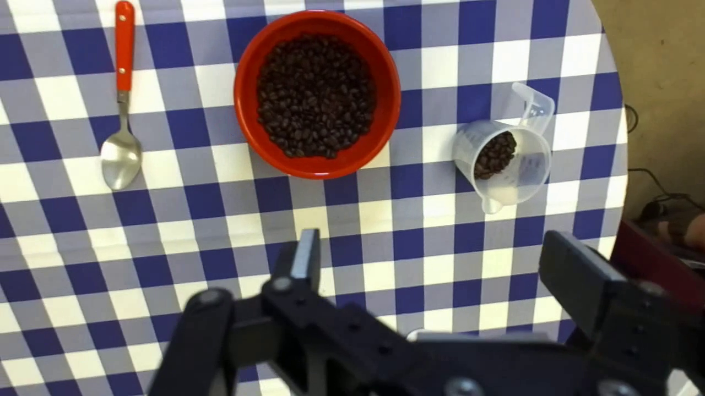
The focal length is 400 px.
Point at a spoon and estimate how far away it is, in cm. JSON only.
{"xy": [121, 150], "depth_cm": 44.7}
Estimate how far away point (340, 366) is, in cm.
9.5
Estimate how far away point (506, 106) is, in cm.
47.1
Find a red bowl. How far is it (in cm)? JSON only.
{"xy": [324, 22], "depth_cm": 38.6}
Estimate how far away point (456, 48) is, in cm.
44.3
